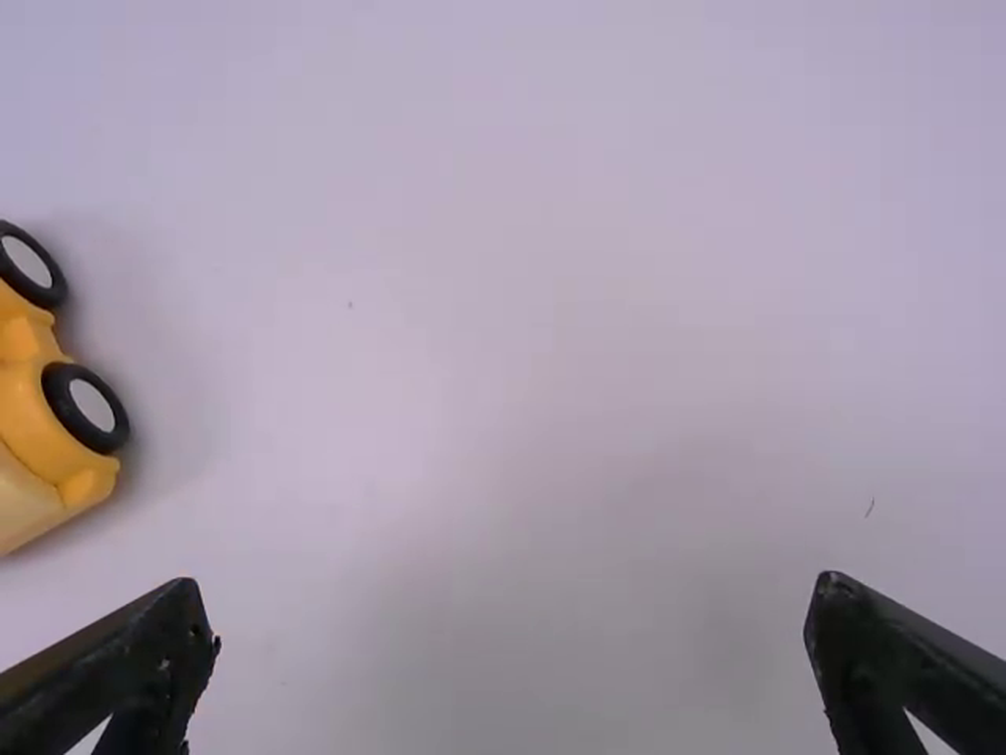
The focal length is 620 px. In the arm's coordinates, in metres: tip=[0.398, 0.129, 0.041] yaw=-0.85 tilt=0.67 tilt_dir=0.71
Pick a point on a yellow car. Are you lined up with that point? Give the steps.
Yellow car: pixel (65, 423)
Going straight down, the gripper lands at: (509, 572)
Gap right in the picture ≈ -0.110 m
Gap up in the picture ≈ 0.038 m
Picture right, in the arm's axes = (cos(yaw), sin(yaw)) = (cos(-0.85), sin(-0.85)) = (0.660, -0.751)
Picture up, in the arm's axes = (-sin(yaw), cos(yaw)) = (0.751, 0.660)
Move = gap right × picture right + gap up × picture up = -0.110 × (0.660, -0.751) + 0.038 × (0.751, 0.660) = (-0.044, 0.108) m
New position = tip + move = (0.398, 0.129) + (-0.044, 0.108) = (0.354, 0.237) m
Length of the move = √((-0.044)² + 0.108²) = 0.117 m
Lined up (within 0.02 m)? 0.117 ≥ 0.02, so no
